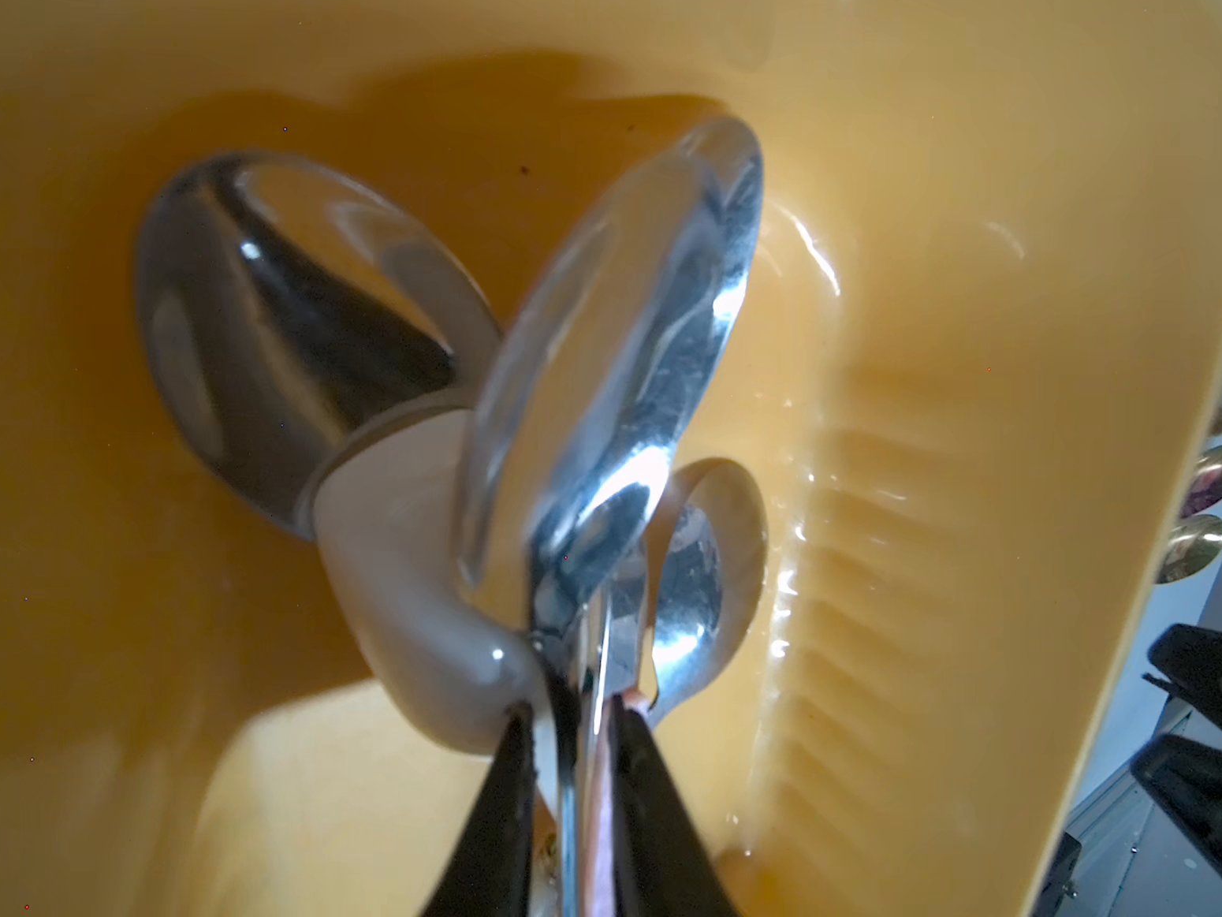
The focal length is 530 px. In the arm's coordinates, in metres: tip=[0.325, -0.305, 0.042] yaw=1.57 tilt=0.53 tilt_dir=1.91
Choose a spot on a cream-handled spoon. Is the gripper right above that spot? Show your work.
Cream-handled spoon: pixel (276, 332)
Going straight down, the gripper lands at: (572, 735)
Offset right in the image ≈ -0.036 m
Offset up in the image ≈ 0.068 m
Image right, in the arm's axes = (cos(yaw), sin(yaw)) = (cos(1.57), sin(1.57)) = (0.001, 1.000)
Image up, in the arm's axes = (-sin(yaw), cos(yaw)) = (-1.000, 0.001)
Move = offset right * image right + offset up * image up = -0.036 * (0.001, 1.000) + 0.068 * (-1.000, 0.001) = (-0.068, -0.036) m
Goal = tip + move = (0.325, -0.305) + (-0.068, -0.036) = (0.257, -0.341) m
Distance to move = sqrt((-0.068)^2 + (-0.036)^2) = 0.077 m
Lined up (within 0.02 m)? 0.077 >= 0.02, so no
